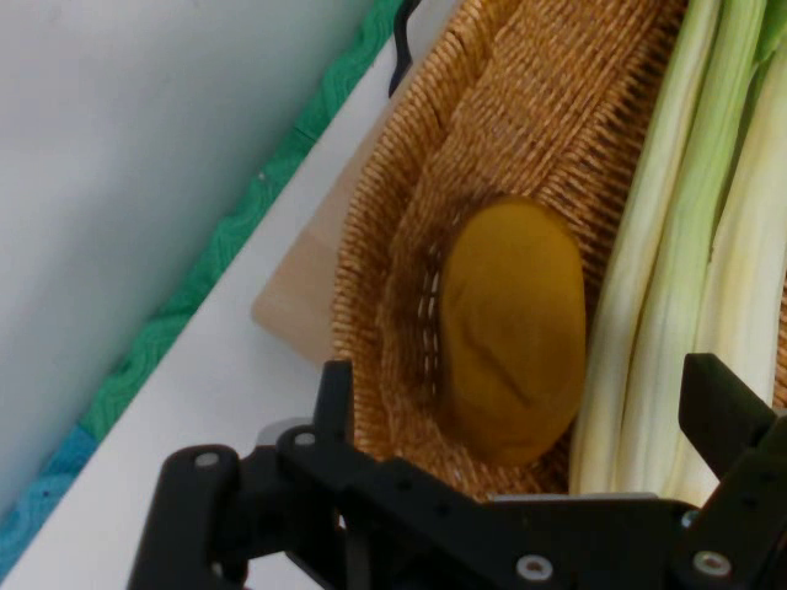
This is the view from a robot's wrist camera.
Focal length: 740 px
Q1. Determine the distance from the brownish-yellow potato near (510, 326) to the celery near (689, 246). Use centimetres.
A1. roughly 6.5 cm

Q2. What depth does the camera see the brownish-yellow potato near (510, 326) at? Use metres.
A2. roughly 0.237 m

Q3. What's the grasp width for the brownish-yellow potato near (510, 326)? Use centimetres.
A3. roughly 4.6 cm

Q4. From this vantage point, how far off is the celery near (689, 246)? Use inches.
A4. roughly 9.7 in

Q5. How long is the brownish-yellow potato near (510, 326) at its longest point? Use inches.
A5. roughly 3.6 in

